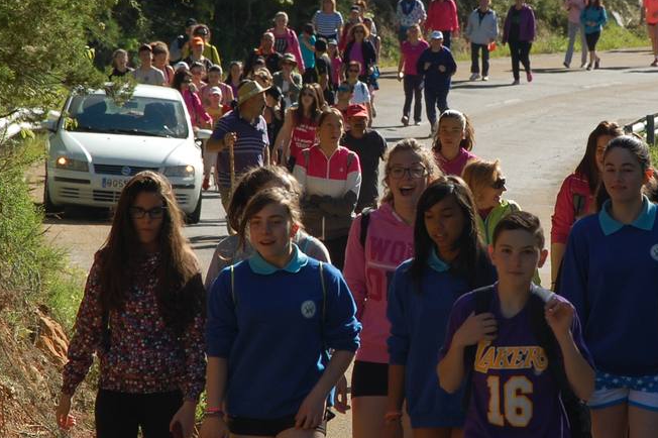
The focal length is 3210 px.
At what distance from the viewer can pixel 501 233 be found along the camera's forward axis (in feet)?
39.5

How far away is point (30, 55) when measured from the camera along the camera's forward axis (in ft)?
70.2

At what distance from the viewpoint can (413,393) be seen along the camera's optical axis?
13071 millimetres

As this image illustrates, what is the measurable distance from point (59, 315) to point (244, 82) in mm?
8884

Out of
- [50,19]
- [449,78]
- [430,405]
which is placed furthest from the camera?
[449,78]

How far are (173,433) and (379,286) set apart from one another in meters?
1.66

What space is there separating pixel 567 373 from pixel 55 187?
1105 inches

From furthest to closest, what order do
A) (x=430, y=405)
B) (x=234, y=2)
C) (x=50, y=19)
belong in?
(x=234, y=2)
(x=50, y=19)
(x=430, y=405)

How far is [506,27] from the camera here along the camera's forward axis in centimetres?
7047

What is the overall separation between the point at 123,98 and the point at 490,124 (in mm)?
35536

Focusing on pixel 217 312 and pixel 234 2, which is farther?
pixel 234 2

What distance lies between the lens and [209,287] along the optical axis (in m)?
14.0

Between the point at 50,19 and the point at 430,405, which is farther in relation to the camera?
the point at 50,19

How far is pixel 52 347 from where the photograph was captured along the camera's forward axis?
22.8 m

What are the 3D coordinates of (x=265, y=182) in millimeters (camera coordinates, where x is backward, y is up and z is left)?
(-13773, 158, 270)

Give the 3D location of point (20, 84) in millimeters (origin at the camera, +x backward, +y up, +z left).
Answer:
(-21502, 898, 2053)

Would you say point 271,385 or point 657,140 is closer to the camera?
point 271,385

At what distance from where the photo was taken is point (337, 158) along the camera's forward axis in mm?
23374

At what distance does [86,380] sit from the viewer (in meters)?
23.2

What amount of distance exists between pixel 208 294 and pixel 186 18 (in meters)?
65.6

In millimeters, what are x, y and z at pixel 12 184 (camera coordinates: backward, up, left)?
(-23193, 251, 2271)

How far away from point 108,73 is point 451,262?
10446 mm

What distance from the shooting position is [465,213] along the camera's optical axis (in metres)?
13.2
